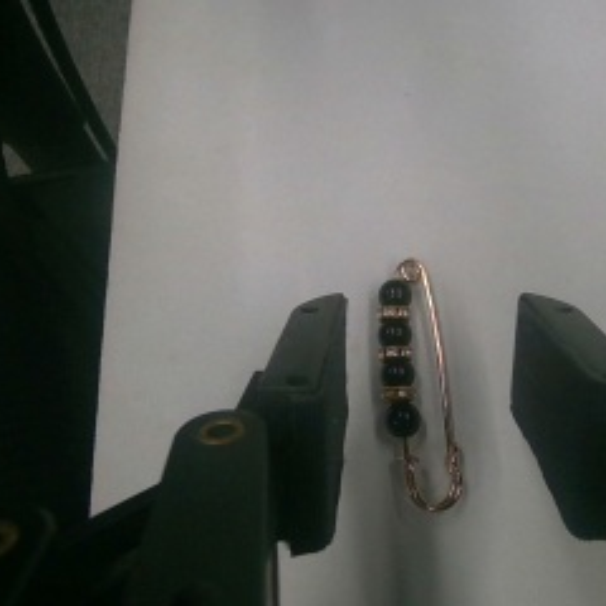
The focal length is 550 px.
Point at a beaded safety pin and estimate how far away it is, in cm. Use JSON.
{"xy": [395, 296], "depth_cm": 12.8}
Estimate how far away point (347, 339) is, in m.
0.128
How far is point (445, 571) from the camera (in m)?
0.114
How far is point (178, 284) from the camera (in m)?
0.133
